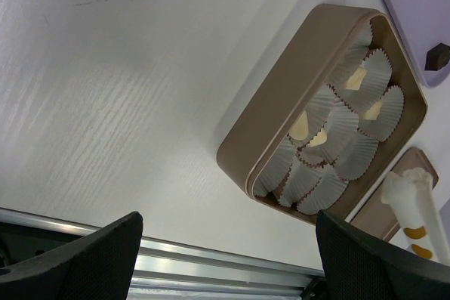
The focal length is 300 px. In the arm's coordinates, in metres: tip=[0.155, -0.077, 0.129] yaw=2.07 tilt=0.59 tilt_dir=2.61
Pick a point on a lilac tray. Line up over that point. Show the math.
Lilac tray: at (429, 18)
Going straight down, the gripper lands at: (149, 123)
Error right in the image ≈ 0.343 m
Error up in the image ≈ 0.056 m
Image right, in the arm's axes = (cos(yaw), sin(yaw)) = (cos(2.07), sin(2.07)) = (-0.479, 0.878)
Image up, in the arm's axes = (-sin(yaw), cos(yaw)) = (-0.878, -0.479)
Move = error right × image right + error up × image up = 0.343 × (-0.479, 0.878) + 0.056 × (-0.878, -0.479) = (-0.213, 0.274) m
New position = tip + move = (0.155, -0.077) + (-0.213, 0.274) = (-0.058, 0.197) m
Length of the move = √((-0.213)² + 0.274²) = 0.347 m
Lined up before moving (within 0.02 m)? 0.347 ≥ 0.02, so no
